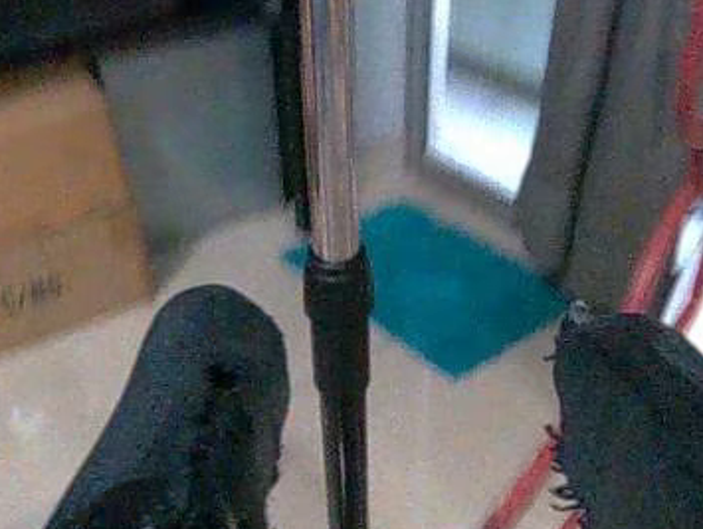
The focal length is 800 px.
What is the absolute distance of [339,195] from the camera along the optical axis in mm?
357

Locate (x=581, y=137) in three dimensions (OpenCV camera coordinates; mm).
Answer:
(341, -188, 1180)

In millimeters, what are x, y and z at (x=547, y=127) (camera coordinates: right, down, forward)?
(300, -208, 1216)

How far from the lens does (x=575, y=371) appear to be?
0.314ft

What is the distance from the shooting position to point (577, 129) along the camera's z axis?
1174mm

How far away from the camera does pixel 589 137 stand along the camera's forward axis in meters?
1.178

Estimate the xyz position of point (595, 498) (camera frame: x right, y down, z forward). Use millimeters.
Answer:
(27, 25, 86)

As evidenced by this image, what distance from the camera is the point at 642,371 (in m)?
0.082

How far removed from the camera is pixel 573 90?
45.29 inches

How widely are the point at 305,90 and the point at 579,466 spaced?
0.263 meters

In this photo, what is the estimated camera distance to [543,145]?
1.232 metres

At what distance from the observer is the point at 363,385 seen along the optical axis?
42.4cm

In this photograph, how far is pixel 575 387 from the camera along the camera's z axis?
9.6 cm

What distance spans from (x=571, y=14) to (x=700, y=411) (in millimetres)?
1124
